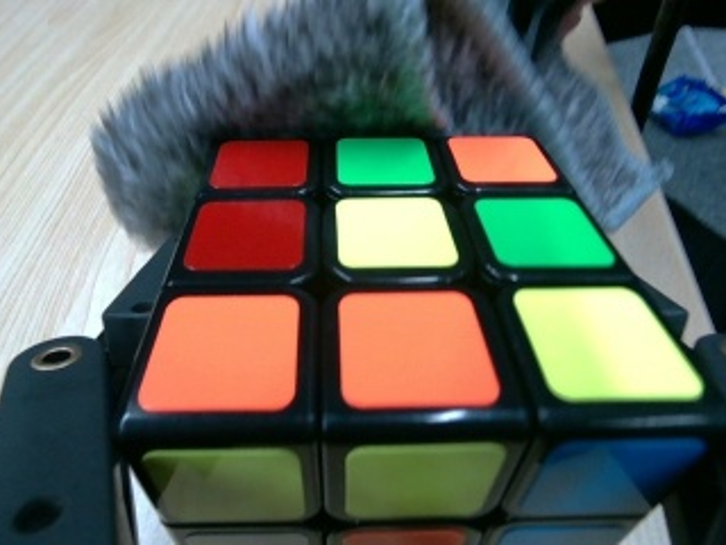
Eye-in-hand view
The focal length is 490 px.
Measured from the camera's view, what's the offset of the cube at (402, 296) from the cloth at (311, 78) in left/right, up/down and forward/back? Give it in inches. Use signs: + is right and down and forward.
[+0.6, +1.7, -1.1]
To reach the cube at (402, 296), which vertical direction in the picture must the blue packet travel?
down
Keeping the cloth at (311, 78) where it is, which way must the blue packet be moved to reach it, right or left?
left
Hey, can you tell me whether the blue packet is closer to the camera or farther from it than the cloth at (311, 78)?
farther
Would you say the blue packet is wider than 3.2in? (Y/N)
Y.
